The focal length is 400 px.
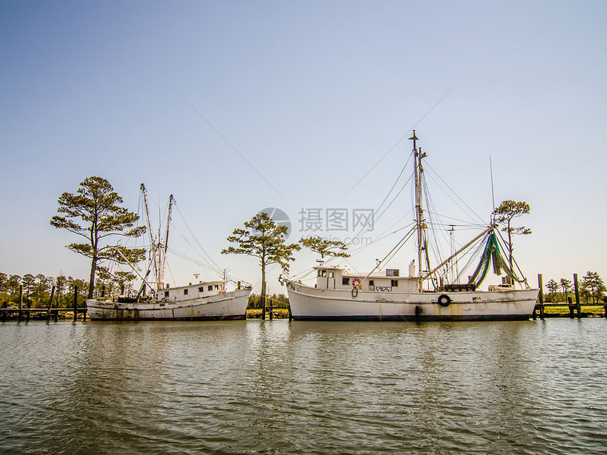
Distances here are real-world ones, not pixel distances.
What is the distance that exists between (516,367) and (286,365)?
851cm

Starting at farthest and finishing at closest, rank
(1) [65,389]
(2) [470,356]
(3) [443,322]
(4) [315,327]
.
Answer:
(3) [443,322]
(4) [315,327]
(2) [470,356]
(1) [65,389]

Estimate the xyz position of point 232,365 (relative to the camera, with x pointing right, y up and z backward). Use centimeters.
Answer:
(-267, -528, -1519)

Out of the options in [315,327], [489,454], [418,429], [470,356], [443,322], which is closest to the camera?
[489,454]

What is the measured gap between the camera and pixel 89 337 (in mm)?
26895

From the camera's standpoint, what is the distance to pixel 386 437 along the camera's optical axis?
25.3ft

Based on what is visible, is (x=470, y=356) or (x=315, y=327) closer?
(x=470, y=356)

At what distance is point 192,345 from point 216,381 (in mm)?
9754

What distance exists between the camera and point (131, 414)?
9392 mm

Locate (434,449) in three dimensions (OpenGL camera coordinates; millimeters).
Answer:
(2379, -4017, -7149)

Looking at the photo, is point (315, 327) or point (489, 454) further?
point (315, 327)

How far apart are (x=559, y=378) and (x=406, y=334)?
13524 mm

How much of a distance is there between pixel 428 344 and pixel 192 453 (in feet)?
53.5

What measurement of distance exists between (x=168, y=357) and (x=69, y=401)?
699 centimetres

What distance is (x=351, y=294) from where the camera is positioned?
1564 inches

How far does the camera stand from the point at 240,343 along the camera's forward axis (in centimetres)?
2237

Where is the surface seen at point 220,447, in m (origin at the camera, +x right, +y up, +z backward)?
(-1.52, -4.03, -7.32)

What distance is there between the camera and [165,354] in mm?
18387

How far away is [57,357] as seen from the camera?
17907 millimetres

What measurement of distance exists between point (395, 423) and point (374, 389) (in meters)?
2.77

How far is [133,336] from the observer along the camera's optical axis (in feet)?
89.2

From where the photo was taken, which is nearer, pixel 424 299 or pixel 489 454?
pixel 489 454

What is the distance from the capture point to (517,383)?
12.0 meters
